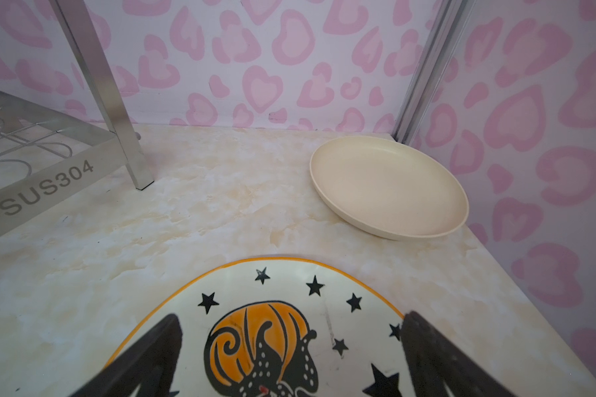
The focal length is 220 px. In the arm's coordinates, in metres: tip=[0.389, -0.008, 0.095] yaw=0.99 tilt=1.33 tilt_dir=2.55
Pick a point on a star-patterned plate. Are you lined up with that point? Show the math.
Star-patterned plate: pixel (288, 328)
Spot straight below the gripper: (279, 379)
Offset right in the image ~ 0.006 m
Offset up in the image ~ 0.029 m
Image right, in the arm's axes = (cos(yaw), sin(yaw)) = (cos(0.99), sin(0.99)) = (0.549, 0.836)
Image up, in the arm's axes = (-sin(yaw), cos(yaw)) = (-0.836, 0.549)
Move = offset right * image right + offset up * image up = 0.006 * (0.549, 0.836) + 0.029 * (-0.836, 0.549) = (-0.021, 0.021) m
Target = tip + move = (0.389, -0.008) + (-0.021, 0.021) = (0.368, 0.013) m
Length of the move = sqrt((-0.021)**2 + 0.021**2) = 0.030 m
Lined up (within 0.02 m)? 0.030 >= 0.02, so no
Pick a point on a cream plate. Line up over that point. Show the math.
Cream plate: pixel (381, 184)
Spot straight below the gripper: (279, 379)
Offset right in the image ~ 0.141 m
Offset up in the image ~ 0.218 m
Image right, in the arm's axes = (cos(yaw), sin(yaw)) = (cos(0.99), sin(0.99)) = (0.549, 0.836)
Image up, in the arm's axes = (-sin(yaw), cos(yaw)) = (-0.836, 0.549)
Move = offset right * image right + offset up * image up = 0.141 * (0.549, 0.836) + 0.218 * (-0.836, 0.549) = (-0.105, 0.238) m
Target = tip + move = (0.389, -0.008) + (-0.105, 0.238) = (0.284, 0.230) m
Length of the move = sqrt((-0.105)**2 + 0.238**2) = 0.260 m
Lined up before the move (within 0.02 m)? 0.260 >= 0.02, so no
